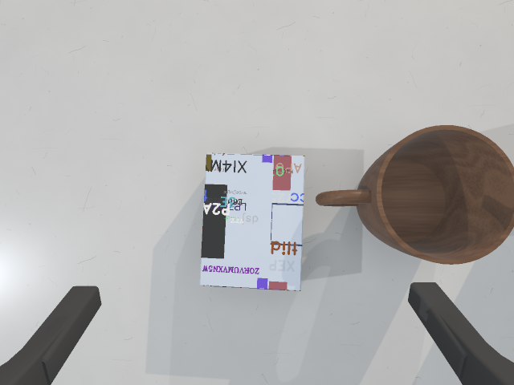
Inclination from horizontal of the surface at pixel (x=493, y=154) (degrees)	89 degrees
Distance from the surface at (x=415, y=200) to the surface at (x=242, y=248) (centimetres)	16 centimetres
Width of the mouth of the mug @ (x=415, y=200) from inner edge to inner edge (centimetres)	9 centimetres
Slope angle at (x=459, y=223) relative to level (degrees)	85 degrees
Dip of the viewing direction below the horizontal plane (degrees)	85 degrees
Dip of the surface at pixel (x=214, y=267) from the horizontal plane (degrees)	0 degrees
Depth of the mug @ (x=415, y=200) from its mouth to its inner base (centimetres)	8 centimetres
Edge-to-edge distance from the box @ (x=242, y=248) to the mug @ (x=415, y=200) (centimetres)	1 centimetre
